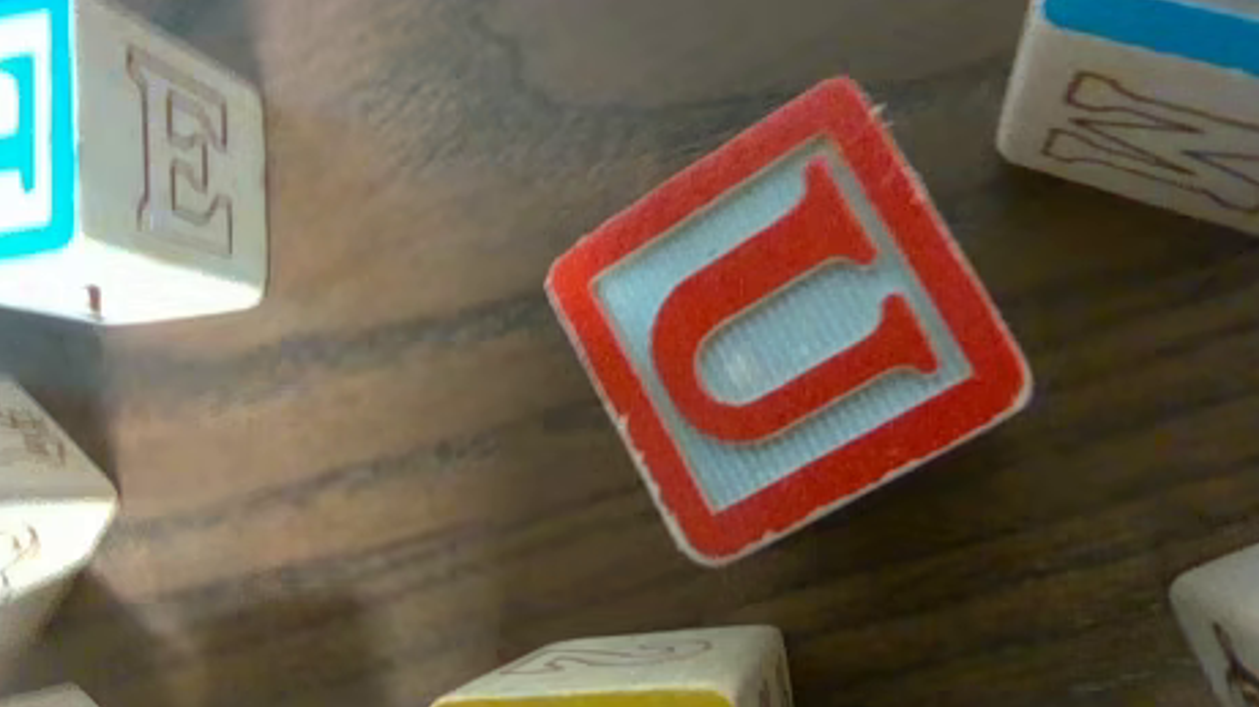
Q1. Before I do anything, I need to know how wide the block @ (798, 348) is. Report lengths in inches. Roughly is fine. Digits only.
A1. 1

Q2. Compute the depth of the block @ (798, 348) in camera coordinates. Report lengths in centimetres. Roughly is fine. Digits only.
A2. 7

